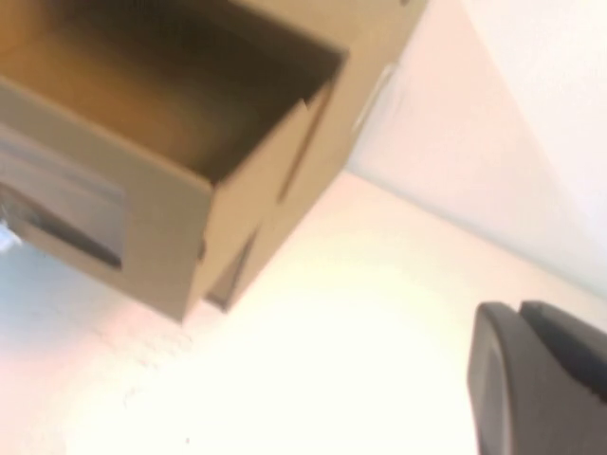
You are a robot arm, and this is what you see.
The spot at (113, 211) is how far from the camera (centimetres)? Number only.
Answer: 34.3
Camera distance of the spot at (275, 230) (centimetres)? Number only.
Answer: 54.6
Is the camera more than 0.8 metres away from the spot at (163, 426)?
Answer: no
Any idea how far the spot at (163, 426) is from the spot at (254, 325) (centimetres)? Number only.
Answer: 13.8
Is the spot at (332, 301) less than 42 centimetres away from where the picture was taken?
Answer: no
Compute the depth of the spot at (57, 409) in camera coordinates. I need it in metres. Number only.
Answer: 0.435
